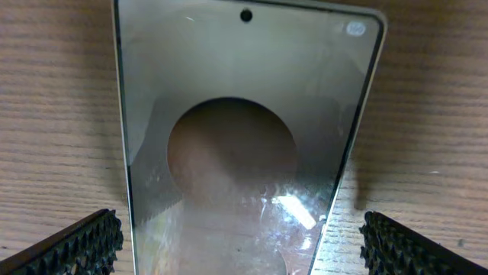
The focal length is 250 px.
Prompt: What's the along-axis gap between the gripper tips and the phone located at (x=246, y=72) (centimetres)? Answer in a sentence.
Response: Counting only the direction the gripper points, the phone located at (x=246, y=72) is ahead of the jaw tips by 1.0 centimetres.

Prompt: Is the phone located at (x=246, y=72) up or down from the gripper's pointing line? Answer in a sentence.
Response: In gripper coordinates, the vertical direction toward the phone located at (x=246, y=72) is up.

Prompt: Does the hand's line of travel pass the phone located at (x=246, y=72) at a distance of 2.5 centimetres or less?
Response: No.

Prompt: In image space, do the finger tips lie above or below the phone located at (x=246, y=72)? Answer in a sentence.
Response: In the photo, the finger tips are below the phone located at (x=246, y=72).

